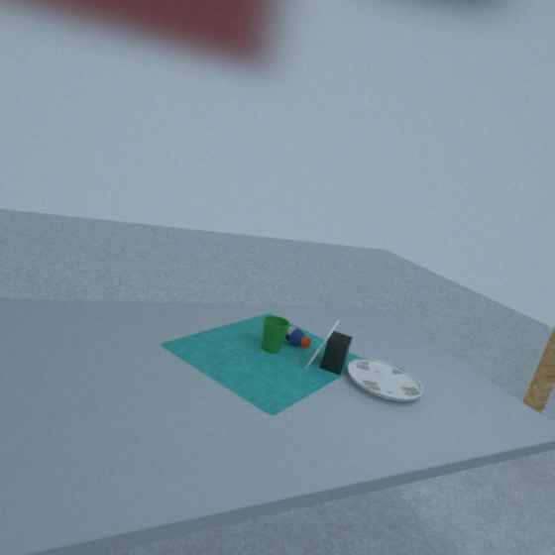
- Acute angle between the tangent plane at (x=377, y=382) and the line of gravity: 90°
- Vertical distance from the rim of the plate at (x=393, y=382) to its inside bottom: 16 mm
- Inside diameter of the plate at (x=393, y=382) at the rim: 175 mm
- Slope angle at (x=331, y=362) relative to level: 90°
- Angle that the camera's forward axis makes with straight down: 74°
